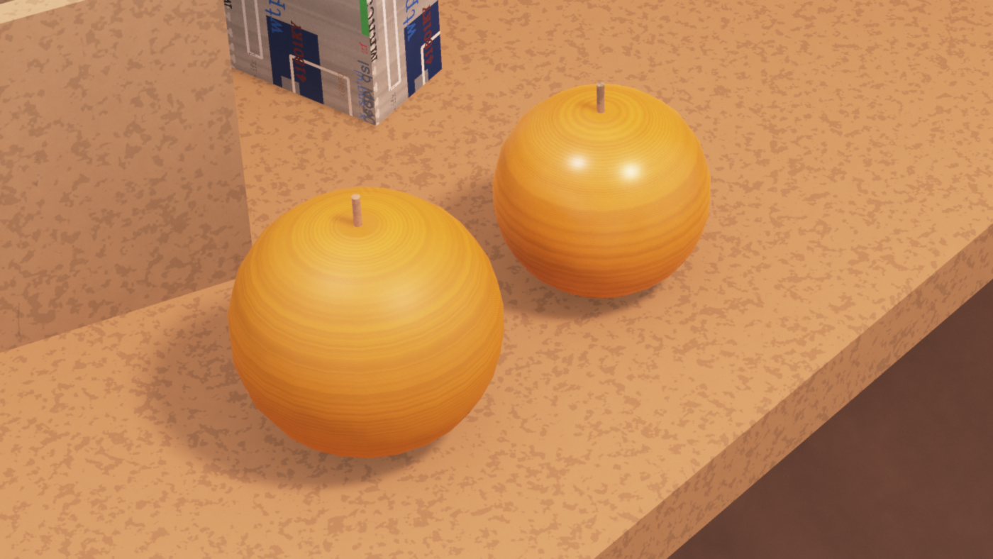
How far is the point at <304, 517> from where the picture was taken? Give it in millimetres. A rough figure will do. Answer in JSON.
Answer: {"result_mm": 822}
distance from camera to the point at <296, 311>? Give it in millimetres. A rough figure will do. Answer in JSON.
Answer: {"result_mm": 795}
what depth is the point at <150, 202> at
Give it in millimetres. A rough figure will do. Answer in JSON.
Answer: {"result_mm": 871}
